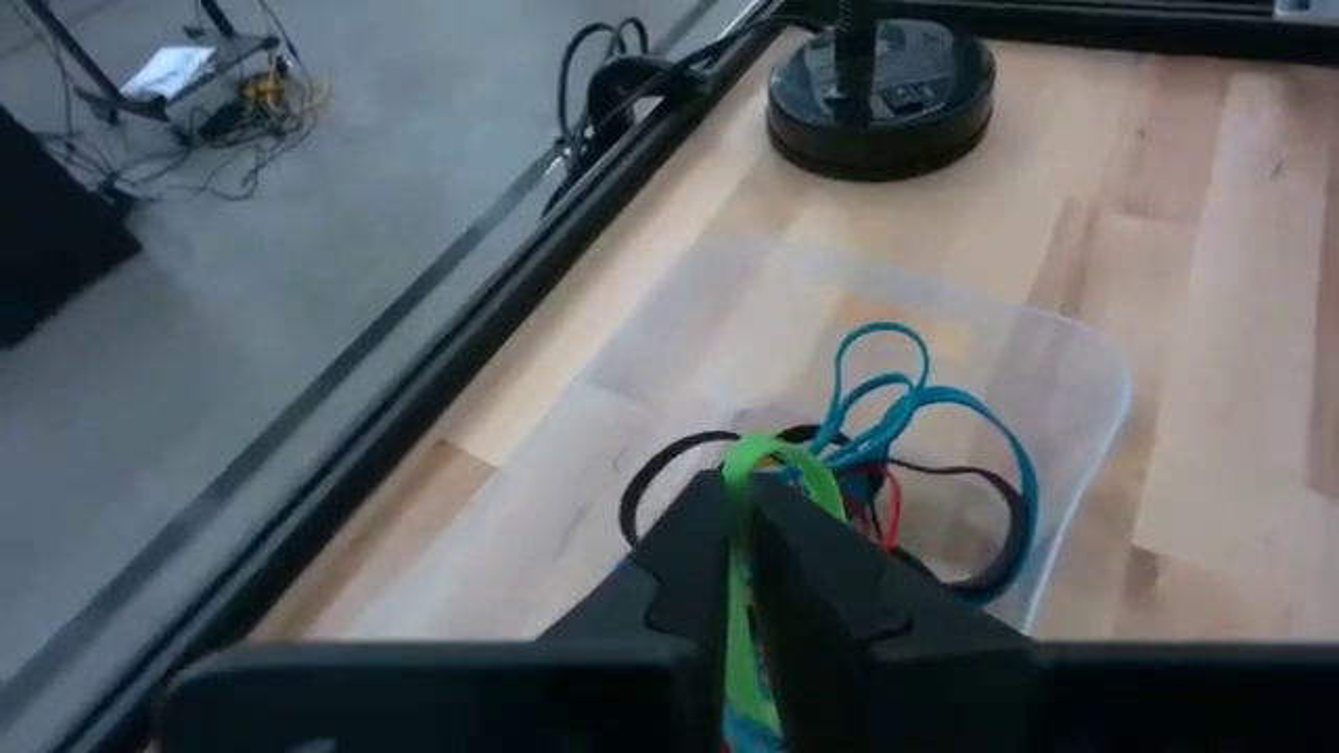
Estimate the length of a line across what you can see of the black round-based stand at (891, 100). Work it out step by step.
Actual size ≈ 11.7 cm
Endpoints: (770, 100), (990, 100)
Size in the image = 990 − 770 = 220 px
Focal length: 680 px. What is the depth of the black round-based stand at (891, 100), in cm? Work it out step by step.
Depth = focal length × actual size / size in the image = 680 × 11.7 / 220 = 36.2 cm
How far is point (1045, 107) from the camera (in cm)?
37.8
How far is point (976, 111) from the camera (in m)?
0.357
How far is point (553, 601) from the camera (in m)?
0.248
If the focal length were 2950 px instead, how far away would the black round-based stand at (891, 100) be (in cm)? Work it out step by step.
Depth = focal length × actual size / size in the image = 2950 × 11.7 / 220 = 156.9 cm
